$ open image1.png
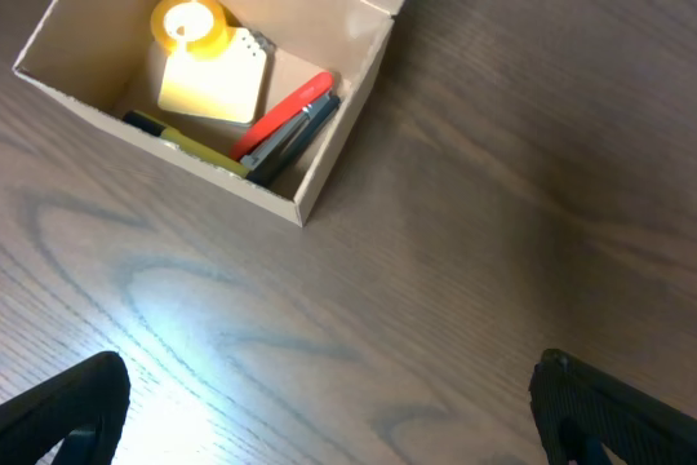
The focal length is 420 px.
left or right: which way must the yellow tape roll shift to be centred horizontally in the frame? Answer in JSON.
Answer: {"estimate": "right"}
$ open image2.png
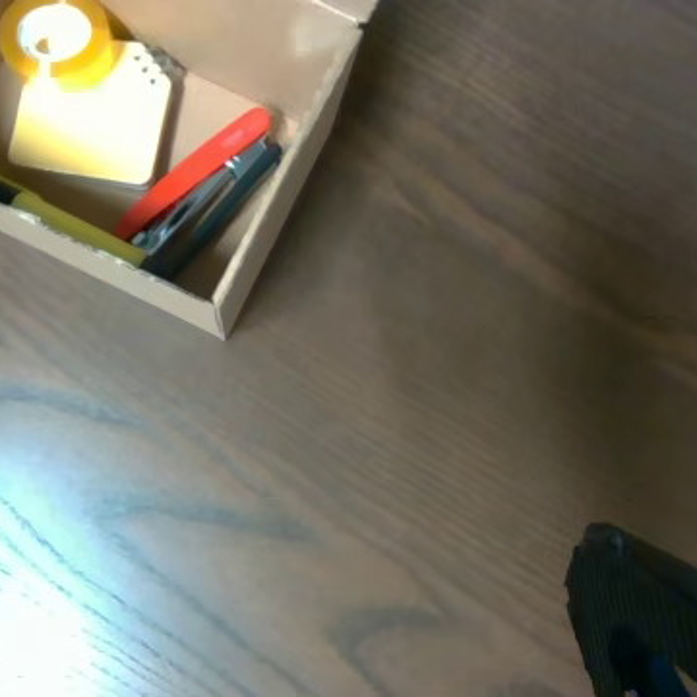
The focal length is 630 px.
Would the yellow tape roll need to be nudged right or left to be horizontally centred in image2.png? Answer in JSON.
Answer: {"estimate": "right"}
